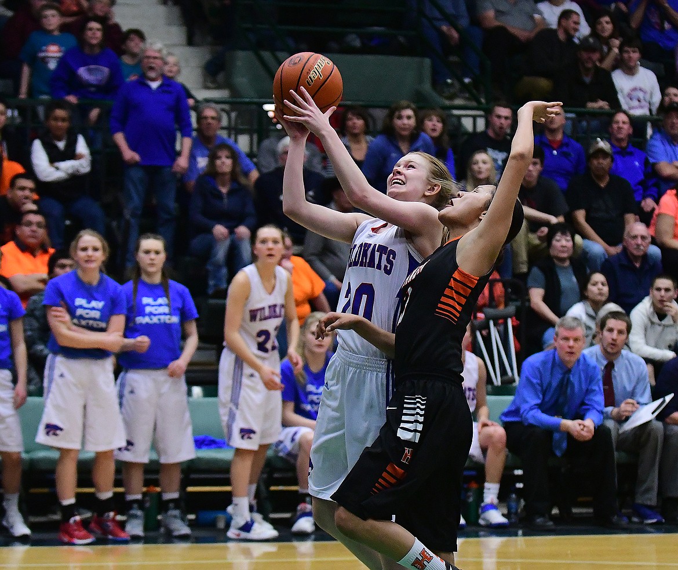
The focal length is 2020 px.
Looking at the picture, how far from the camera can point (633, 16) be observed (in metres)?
23.3

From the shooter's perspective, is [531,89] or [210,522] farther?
[531,89]

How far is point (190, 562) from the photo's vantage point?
10.7 m

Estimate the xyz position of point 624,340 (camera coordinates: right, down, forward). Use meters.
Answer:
(2.00, 0.39, 14.10)

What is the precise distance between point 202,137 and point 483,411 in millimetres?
4202

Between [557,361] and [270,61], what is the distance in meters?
7.72

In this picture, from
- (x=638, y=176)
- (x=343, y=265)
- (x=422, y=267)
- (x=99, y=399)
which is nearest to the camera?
(x=422, y=267)

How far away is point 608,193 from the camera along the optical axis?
703 inches

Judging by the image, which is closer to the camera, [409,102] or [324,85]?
[324,85]

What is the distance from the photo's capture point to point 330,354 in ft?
44.7

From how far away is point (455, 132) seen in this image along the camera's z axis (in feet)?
61.9

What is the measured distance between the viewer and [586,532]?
42.1 ft

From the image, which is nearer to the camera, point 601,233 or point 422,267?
point 422,267

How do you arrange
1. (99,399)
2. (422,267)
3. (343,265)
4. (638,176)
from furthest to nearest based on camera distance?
(638,176), (343,265), (99,399), (422,267)

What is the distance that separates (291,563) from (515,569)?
1.19 m

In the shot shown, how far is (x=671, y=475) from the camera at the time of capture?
13633 mm

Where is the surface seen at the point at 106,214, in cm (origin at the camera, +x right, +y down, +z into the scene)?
(-194, -59, 1686)

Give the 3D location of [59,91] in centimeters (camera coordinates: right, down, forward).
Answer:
(-234, -162, 1693)

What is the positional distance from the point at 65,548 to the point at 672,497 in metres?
4.34

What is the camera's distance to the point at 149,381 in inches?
490

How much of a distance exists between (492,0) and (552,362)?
915cm

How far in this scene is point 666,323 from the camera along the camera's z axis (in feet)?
49.9

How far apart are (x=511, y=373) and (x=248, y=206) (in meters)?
2.42
